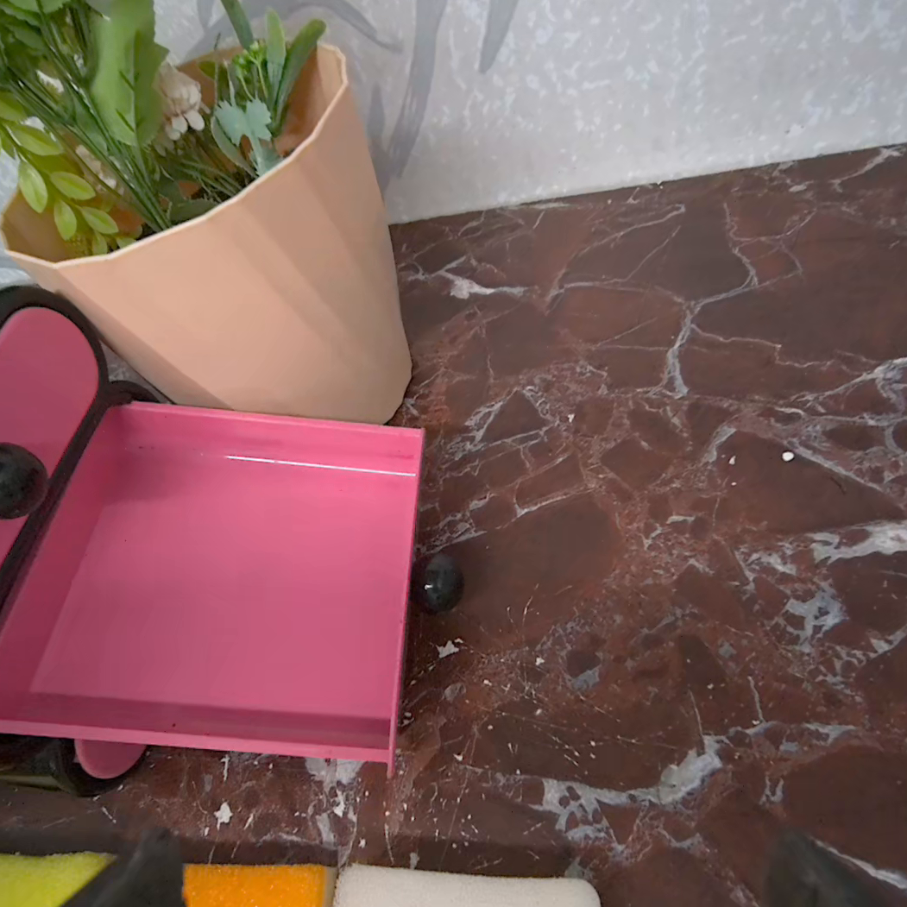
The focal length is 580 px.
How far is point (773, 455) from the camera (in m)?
0.338
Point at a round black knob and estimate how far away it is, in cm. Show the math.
Position in the image: (0, 481)
Endpoints: (1, 443), (1, 519)
Apparent span = 519 − 443 = 76 px
Real span ≈ 3.0 cm
Depth = focal length × real span / apparent span = 580 × 3.0 / 76 = 22.9 cm
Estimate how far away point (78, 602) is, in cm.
30.2
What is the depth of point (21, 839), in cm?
32.7
